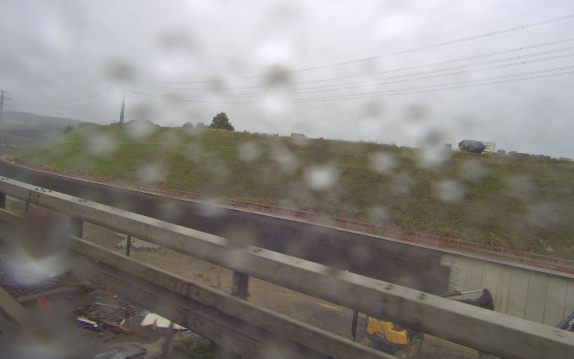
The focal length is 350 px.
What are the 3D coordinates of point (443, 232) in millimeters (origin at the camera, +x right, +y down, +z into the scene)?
(16827, 5511, 37472)

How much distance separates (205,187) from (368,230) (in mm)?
31360

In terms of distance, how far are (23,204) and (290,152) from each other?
5984 cm

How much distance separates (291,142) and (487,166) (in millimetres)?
37221

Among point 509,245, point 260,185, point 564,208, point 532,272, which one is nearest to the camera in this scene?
point 532,272

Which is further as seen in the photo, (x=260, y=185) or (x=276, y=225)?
(x=260, y=185)

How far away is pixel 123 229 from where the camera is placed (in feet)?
182

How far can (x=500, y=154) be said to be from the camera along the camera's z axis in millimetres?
51045

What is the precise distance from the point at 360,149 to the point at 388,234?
2399cm

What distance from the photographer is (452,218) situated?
129ft

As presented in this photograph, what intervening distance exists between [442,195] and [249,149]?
39350 millimetres

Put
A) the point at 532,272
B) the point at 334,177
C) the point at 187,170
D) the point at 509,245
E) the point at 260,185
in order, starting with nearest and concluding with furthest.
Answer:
the point at 532,272, the point at 509,245, the point at 334,177, the point at 260,185, the point at 187,170

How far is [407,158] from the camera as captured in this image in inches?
2038

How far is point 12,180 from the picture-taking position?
430 centimetres

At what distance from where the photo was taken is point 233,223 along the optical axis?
4966cm

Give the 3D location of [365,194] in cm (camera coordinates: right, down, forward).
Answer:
(1062, 196, 4677)

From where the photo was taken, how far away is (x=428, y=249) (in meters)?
35.1

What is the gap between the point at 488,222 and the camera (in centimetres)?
3745

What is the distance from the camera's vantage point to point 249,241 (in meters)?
47.5

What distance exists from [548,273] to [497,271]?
3.80 m

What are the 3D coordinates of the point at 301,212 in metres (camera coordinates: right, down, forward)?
(2.05, 4.32, 47.12)

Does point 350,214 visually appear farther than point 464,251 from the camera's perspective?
Yes

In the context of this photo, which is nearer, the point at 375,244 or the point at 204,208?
the point at 375,244
